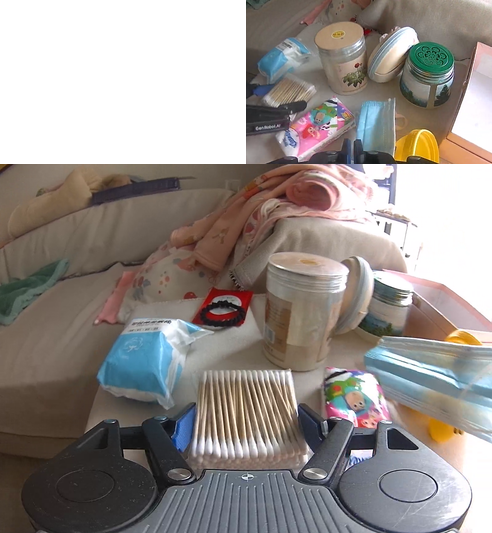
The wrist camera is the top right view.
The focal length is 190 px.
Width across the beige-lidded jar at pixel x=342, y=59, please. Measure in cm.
7.0 centimeters
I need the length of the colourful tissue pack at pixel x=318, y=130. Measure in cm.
11.2 centimeters
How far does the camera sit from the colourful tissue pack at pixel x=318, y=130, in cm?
26.3 centimeters
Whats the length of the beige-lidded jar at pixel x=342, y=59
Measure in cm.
11.9 centimeters
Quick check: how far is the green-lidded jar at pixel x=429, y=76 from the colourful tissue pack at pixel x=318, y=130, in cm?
16.8 centimeters
